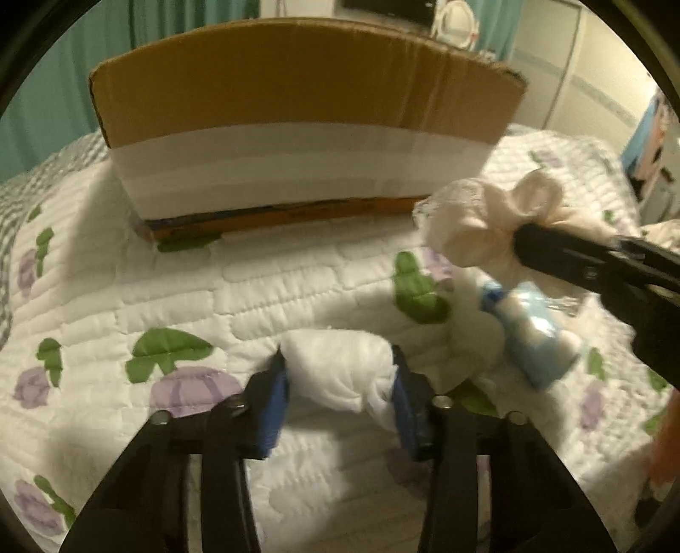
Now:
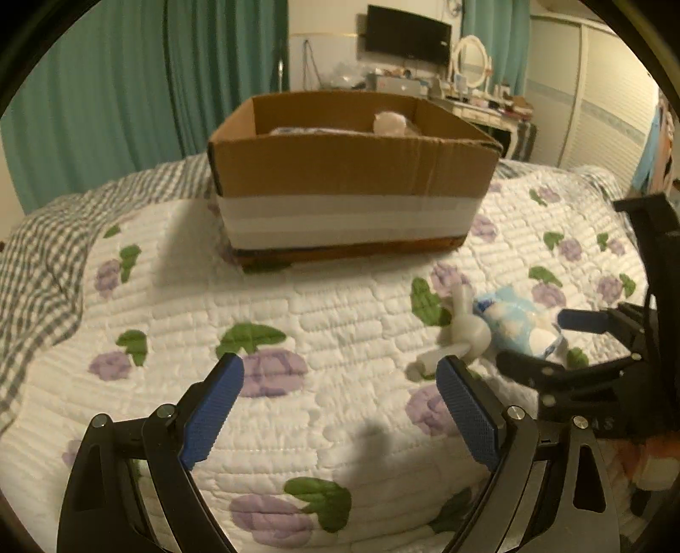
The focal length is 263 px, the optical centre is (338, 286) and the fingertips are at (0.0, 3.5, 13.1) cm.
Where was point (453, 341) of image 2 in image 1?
[453, 347]
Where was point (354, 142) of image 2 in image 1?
[308, 35]
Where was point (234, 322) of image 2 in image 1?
[146, 327]
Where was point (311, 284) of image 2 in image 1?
[247, 266]
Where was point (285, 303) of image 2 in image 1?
[209, 297]
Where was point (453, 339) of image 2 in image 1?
[452, 343]
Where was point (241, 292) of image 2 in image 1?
[153, 282]
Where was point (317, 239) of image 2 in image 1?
[254, 197]
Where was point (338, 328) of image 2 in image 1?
[285, 333]
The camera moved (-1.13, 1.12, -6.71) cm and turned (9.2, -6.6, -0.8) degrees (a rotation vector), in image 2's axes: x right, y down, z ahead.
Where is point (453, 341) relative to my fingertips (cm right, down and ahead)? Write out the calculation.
Same point in image 1: (453, 347)
Lens distortion: small
Without the rotation = (453, 347) rotated by (-9.2, 6.6, 0.8) degrees = (498, 401)
Parallax in y = 401 - 341 = 60 px
Pixels from centre = 401 - 286 = 115 px
Depth = (focal length · move down - pixels from centre · move ahead) / parallax = (263 · 1.12 - 115 · (-6.71)) / 60 = (294.56 - (-771.65)) / 60 = 1066.21 / 60 = 17.8 cm
Right of the camera ≈ 8.5 cm
Down from the camera ≈ 4.1 cm
Offset = (right, down, depth) - fingertips = (8.5, 4.1, 17.8) - (0.0, 3.5, 13.1) = (8.5, 0.6, 4.7) cm
Is that point where the fingertips would close? no
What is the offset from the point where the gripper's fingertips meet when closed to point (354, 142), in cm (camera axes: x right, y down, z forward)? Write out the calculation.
Same point in image 1: (308, 35)
Lens distortion: too large to triangulate
Estimated depth ≈ 13.7 cm
Right of the camera ≈ 0.9 cm
Down from the camera ≈ -8.4 cm
Offset = (right, down, depth) - fingertips = (0.9, -8.4, 13.7) - (0.0, 3.5, 13.1) = (0.9, -11.9, 0.6) cm
Is that point where the fingertips would close? no
